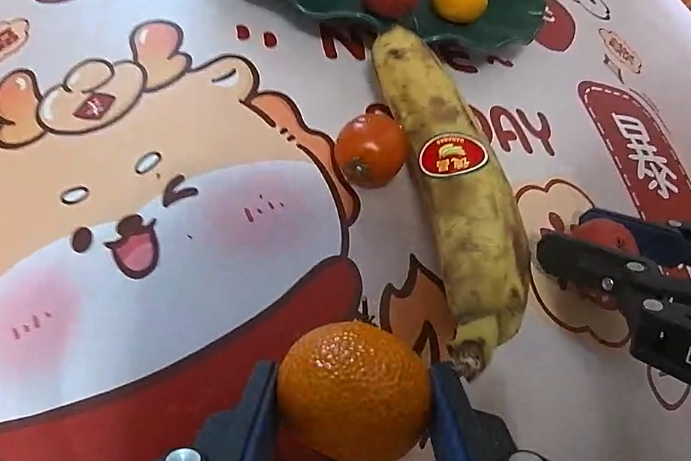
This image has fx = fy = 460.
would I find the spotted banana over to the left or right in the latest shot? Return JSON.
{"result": "right"}
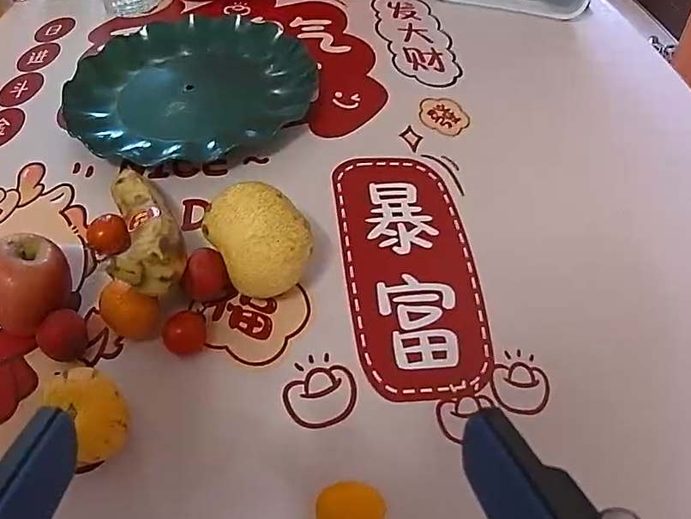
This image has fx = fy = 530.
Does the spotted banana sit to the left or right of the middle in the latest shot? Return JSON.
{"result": "left"}
